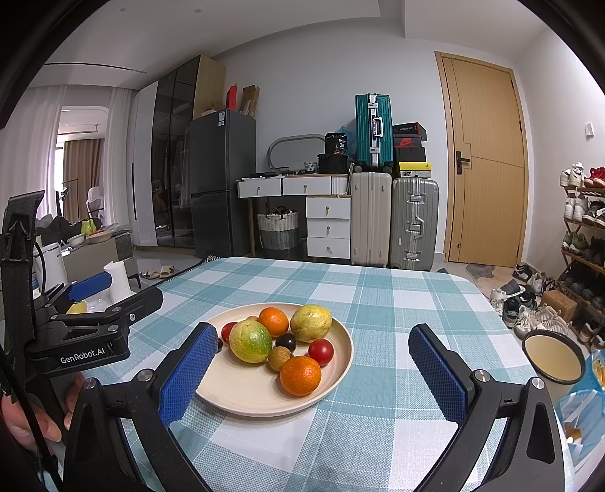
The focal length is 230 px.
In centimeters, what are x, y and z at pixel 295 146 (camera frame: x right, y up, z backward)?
(-18.8, 121.1, -222.4)

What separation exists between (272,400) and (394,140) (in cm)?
208.7

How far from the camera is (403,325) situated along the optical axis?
34.3 centimetres

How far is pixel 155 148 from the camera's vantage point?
2.308 metres

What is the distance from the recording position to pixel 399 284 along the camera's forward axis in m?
0.495

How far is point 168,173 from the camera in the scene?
2399mm

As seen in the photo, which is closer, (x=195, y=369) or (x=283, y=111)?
(x=195, y=369)

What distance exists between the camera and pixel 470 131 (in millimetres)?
1752

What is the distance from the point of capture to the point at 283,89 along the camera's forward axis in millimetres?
2071

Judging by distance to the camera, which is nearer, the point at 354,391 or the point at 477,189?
the point at 354,391

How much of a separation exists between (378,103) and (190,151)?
197.2 centimetres

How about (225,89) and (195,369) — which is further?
(225,89)

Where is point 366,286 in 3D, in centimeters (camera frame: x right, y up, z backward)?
(11.5, -5.3, -49.3)

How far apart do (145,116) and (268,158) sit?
6.998ft

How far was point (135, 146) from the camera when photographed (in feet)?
7.621

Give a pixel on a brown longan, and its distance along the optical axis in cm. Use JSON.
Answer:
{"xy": [280, 358], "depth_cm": 24.0}

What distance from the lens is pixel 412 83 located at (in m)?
1.728

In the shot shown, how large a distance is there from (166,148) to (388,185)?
2689 millimetres
